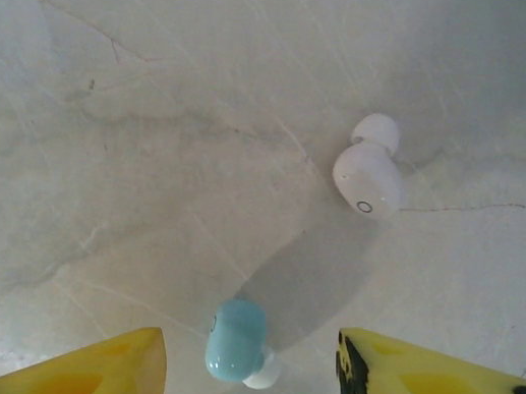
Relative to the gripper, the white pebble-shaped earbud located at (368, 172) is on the right.
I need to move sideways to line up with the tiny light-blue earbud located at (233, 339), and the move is four millimetres left.
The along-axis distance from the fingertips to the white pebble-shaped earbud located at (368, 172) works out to twenty-six millimetres.
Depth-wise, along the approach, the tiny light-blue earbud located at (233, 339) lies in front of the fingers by seven millimetres.
